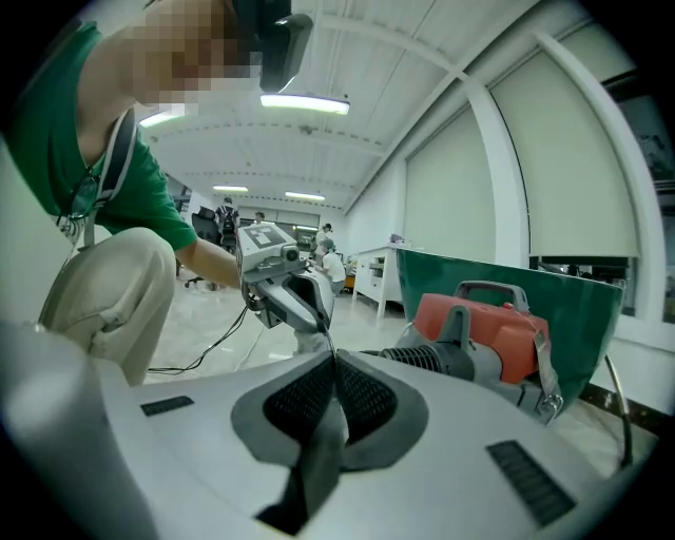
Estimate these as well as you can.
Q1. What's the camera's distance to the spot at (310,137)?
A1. approximately 218.7 centimetres

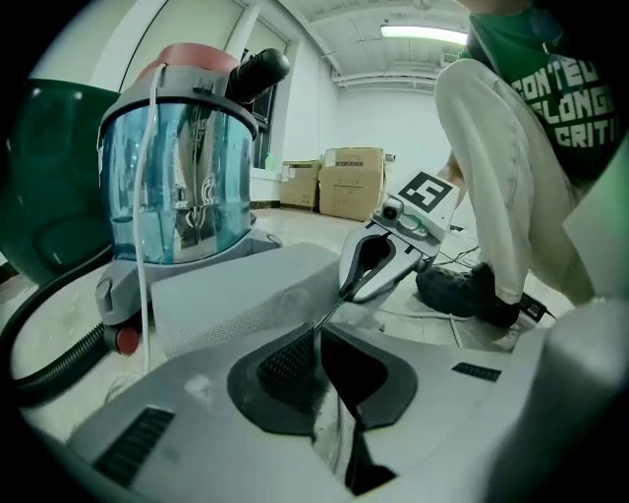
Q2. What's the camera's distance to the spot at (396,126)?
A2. approximately 194.6 centimetres

